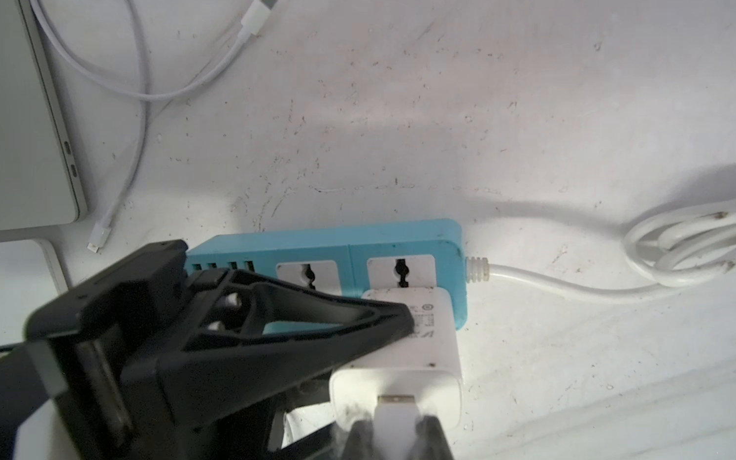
Input: How far off is the surface at x=102, y=285 from whoever took this picture?
Output: Around 10.5 centimeters.
Input: Any idea how far the surface at x=368, y=157 is from the surface at x=503, y=20?
Output: Around 10.0 centimeters.
Input: how far past the surface at x=503, y=20 is the surface at x=228, y=134, depth-wise
Output: Around 5.2 centimeters.
